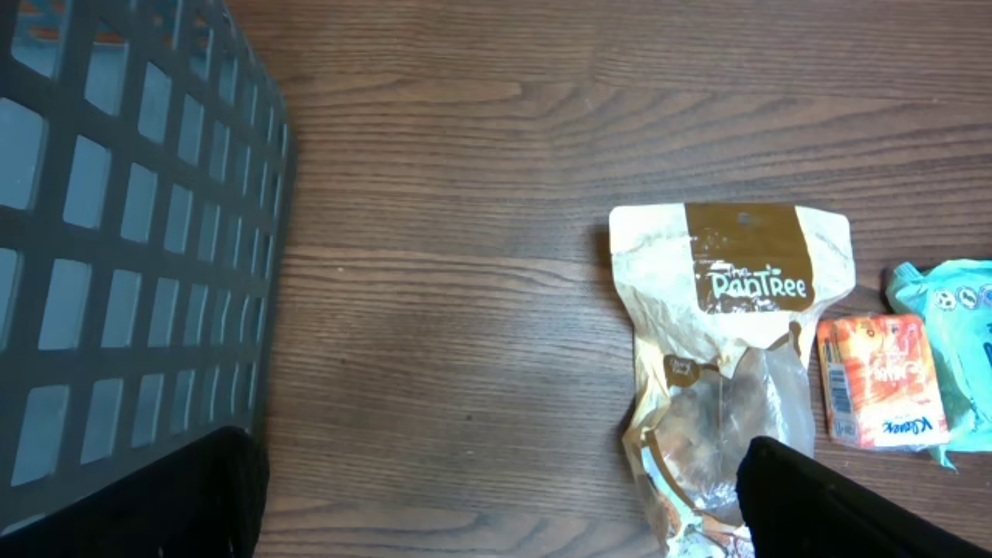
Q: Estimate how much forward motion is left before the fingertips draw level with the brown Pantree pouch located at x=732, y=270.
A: 17.8cm in the pointing direction.
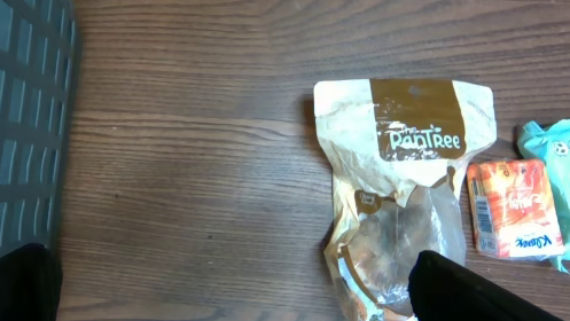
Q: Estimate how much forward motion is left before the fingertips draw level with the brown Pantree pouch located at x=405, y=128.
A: 17.8cm in the pointing direction.
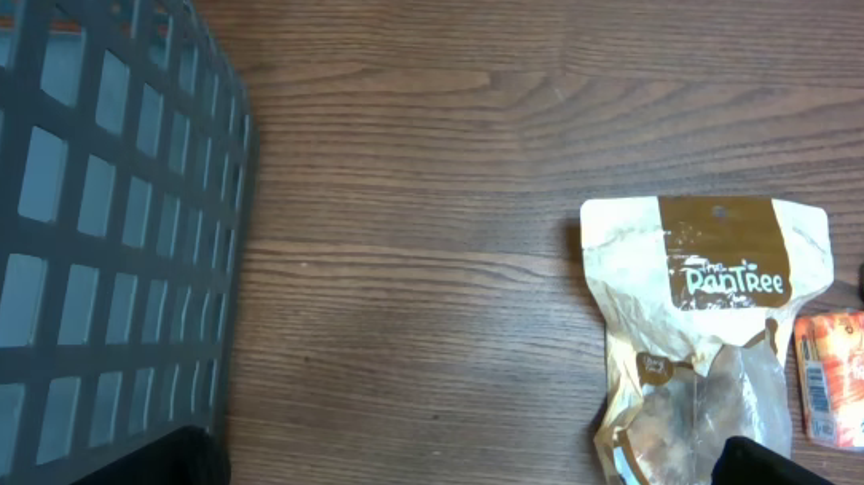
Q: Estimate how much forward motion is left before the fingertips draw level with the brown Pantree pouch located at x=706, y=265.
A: 17.8cm in the pointing direction.
